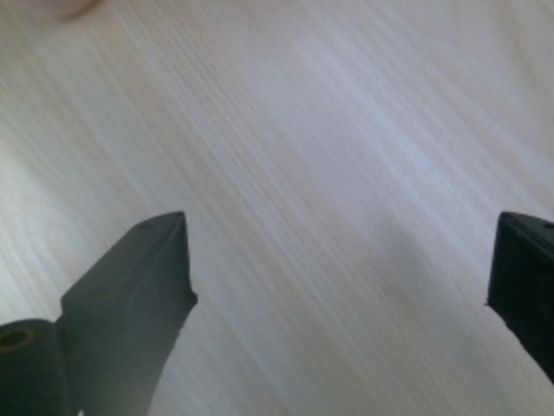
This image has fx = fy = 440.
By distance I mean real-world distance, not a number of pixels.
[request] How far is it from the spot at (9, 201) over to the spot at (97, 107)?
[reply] 51 millimetres
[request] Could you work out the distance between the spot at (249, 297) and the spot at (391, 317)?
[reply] 52 millimetres
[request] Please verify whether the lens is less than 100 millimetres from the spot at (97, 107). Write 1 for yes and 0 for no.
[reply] 0
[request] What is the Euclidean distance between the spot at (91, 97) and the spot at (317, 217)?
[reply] 98 millimetres
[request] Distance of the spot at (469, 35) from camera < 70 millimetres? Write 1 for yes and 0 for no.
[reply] 0
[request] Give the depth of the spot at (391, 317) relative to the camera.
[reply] 153 millimetres
